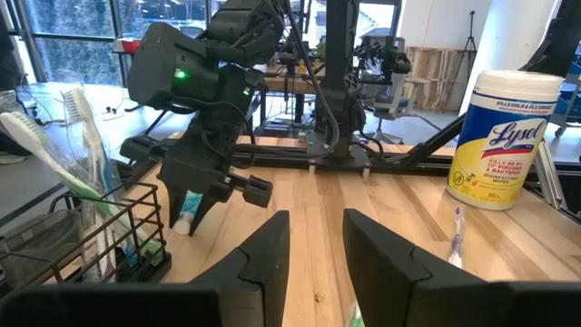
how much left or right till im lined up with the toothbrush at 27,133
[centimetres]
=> 20.9 cm left
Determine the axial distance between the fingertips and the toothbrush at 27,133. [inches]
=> 4.6 in
